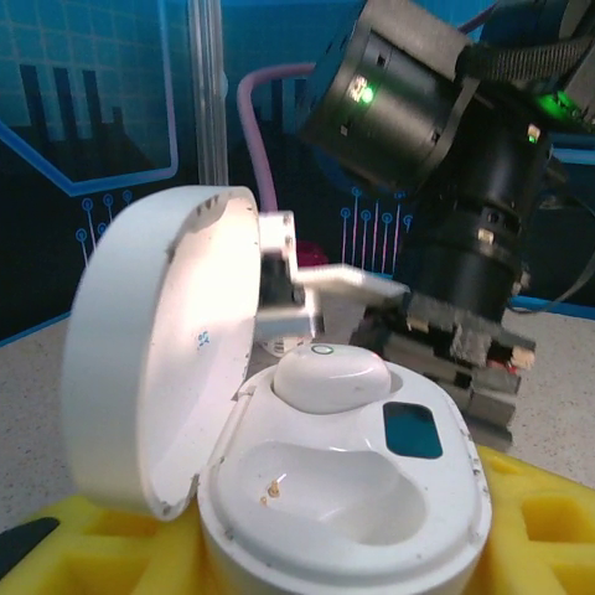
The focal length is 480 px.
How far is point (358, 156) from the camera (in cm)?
21.0
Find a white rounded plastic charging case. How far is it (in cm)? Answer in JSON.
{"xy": [331, 467], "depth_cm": 6.7}
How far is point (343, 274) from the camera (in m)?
0.206
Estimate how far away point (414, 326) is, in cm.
18.5
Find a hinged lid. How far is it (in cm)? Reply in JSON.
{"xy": [141, 285], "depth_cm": 4.9}
